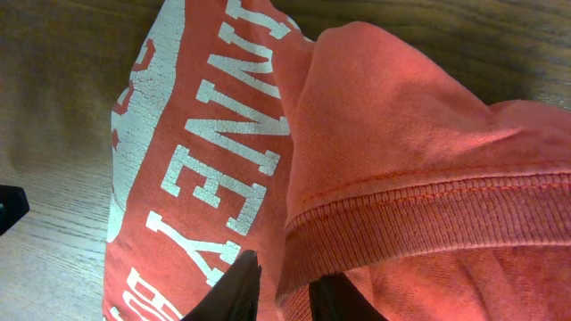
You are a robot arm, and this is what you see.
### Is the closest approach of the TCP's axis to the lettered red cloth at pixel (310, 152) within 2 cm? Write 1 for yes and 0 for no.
0

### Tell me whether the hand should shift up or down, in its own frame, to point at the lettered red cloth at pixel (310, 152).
up

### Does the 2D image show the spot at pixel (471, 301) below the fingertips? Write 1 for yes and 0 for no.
1

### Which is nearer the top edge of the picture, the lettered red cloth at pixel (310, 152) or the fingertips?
the lettered red cloth at pixel (310, 152)

